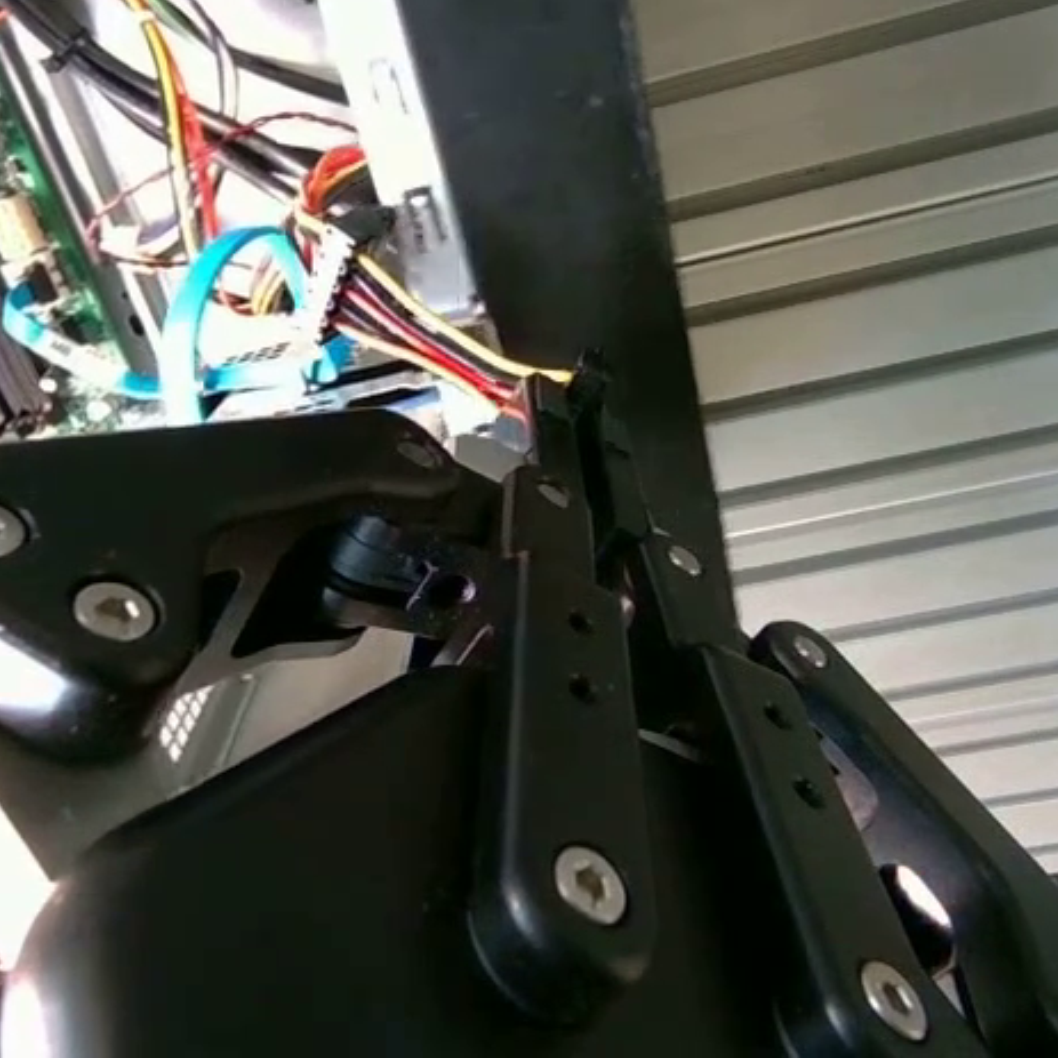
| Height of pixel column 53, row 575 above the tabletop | 27.6 centimeters |
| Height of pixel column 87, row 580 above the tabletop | 27.4 centimeters |
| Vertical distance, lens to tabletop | 33.7 centimeters |
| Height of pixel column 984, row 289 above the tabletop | 0.0 centimeters |
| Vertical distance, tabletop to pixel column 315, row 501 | 24.8 centimeters |
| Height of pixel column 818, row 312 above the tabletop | 0.0 centimeters |
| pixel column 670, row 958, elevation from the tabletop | 29.0 centimeters |
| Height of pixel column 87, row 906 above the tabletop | 30.0 centimeters |
